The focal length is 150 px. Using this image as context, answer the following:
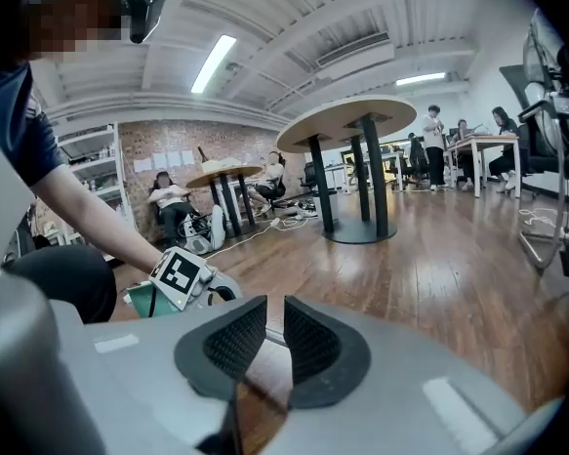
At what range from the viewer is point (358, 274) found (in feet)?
1.887

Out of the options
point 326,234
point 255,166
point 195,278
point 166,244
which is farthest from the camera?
point 166,244

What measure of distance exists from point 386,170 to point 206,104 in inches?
183.10

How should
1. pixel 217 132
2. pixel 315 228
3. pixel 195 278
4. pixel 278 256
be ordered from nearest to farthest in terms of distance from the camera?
pixel 195 278 → pixel 278 256 → pixel 315 228 → pixel 217 132

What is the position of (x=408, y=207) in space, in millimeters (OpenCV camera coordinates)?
(1310, -205, 1298)

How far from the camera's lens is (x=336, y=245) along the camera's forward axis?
89.5 centimetres

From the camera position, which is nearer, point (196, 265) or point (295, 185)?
point (196, 265)

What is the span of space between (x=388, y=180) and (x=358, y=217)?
362.9cm

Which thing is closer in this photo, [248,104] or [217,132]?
[217,132]

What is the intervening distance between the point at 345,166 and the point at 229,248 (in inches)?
125.94

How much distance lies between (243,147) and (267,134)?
1.145m

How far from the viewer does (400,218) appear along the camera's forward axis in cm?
107.3

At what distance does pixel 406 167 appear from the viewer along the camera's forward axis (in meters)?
2.426

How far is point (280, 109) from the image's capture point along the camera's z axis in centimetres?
343.5

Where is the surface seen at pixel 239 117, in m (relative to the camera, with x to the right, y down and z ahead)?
(-1.129, -2.803, 3.146)

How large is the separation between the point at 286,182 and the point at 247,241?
365.7 cm

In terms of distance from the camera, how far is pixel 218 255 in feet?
3.730

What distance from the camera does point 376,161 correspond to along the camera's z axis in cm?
72.2

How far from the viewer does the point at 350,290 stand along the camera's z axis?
0.504 meters

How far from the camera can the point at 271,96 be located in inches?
118.24

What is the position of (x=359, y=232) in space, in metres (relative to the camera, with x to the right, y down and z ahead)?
(0.519, 0.038, 0.962)

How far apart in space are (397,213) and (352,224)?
0.507 meters

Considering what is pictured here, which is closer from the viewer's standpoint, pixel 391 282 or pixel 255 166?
pixel 391 282
